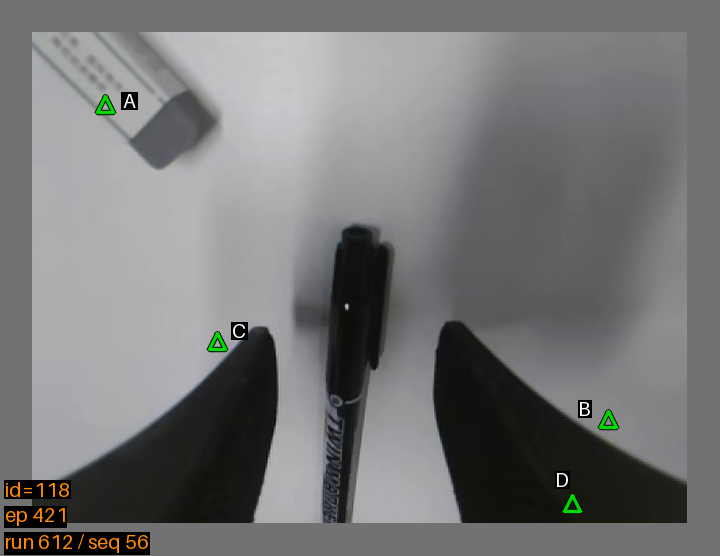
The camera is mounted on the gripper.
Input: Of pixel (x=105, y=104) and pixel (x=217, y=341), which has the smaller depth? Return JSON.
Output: {"value": "pixel (x=105, y=104)"}
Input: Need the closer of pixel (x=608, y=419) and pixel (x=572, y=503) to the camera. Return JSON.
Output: {"value": "pixel (x=572, y=503)"}
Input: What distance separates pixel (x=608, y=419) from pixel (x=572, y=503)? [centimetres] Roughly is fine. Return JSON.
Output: {"value_cm": 10}
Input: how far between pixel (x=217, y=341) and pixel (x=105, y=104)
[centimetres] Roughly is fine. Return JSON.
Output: {"value_cm": 7}
